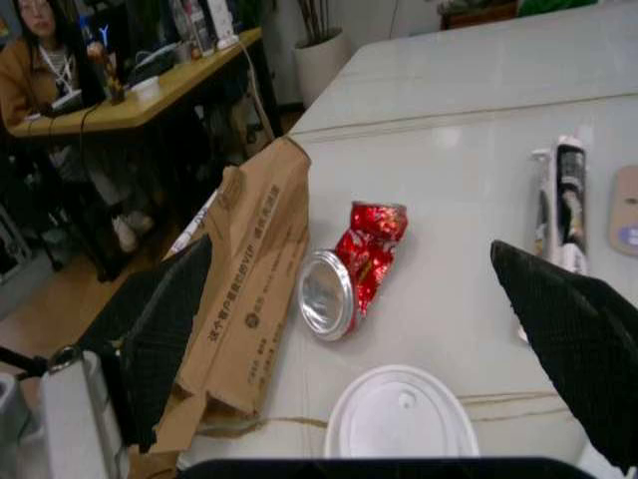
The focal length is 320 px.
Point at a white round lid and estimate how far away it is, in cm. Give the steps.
Location: (399, 424)
Opposite edges: (332, 411), (466, 411)
Size in pixels = 466 − 332 = 134 px
True size ≈ 8.3 cm
Depth = focal length × true size ÷ size in pixels = 320 × 8.3 ÷ 134 = 19.8 cm
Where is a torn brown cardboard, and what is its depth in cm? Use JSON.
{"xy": [244, 289], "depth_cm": 29.8}
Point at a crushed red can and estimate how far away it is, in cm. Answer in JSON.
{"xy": [348, 274], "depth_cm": 24.6}
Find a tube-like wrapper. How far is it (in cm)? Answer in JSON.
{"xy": [563, 214], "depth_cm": 25.6}
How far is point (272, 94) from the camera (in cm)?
175.0
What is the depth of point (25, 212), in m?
1.865
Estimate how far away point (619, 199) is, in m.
0.286
